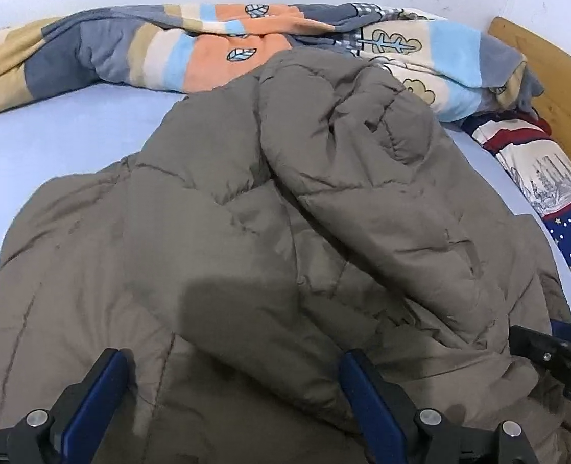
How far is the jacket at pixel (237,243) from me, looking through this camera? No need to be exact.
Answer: 11 cm
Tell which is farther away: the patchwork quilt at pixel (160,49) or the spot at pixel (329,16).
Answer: the spot at pixel (329,16)
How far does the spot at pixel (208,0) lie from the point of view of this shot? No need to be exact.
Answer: 69 cm
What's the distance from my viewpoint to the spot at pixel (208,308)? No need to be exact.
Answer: 10 cm
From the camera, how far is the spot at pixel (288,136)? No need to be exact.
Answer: 14 cm
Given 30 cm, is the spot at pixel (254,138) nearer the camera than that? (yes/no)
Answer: yes
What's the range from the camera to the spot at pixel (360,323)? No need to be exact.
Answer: 12 cm
